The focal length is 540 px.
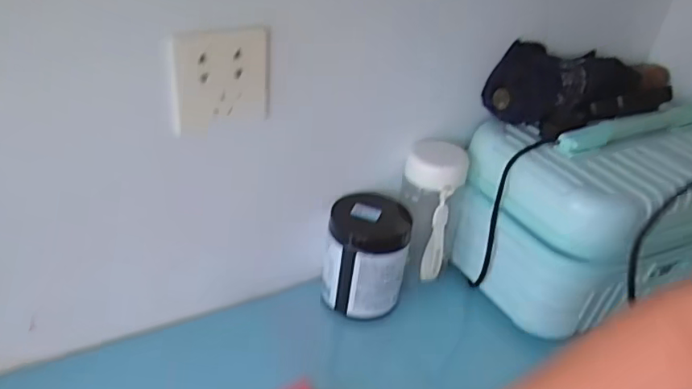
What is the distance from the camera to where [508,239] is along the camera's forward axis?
0.587m

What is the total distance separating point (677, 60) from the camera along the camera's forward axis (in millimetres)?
805

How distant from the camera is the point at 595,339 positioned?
0.384 m

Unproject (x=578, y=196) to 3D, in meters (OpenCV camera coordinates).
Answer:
(0.217, 0.002, 0.534)

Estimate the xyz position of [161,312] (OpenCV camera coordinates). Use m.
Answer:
(-0.207, 0.133, 0.583)

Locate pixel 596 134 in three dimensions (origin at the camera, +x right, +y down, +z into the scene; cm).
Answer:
(25.3, -6.0, 58.3)

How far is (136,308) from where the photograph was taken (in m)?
0.570

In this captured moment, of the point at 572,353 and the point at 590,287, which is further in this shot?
the point at 590,287

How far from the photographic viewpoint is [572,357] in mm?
387

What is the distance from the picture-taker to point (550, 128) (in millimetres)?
589

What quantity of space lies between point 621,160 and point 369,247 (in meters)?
0.269

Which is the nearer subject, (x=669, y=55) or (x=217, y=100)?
(x=217, y=100)

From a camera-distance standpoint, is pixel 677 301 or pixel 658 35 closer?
pixel 677 301

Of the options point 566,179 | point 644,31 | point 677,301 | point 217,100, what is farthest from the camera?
point 644,31

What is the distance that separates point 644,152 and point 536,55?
0.149m

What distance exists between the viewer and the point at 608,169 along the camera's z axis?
56.5cm

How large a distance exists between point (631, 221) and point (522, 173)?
104mm

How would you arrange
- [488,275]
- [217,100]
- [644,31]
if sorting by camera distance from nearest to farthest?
[217,100], [488,275], [644,31]

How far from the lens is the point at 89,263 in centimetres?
53.4

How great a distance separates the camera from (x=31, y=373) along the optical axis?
1.738 feet

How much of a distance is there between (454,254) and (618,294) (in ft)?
0.581

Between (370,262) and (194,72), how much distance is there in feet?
0.851

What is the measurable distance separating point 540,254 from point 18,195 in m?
0.511
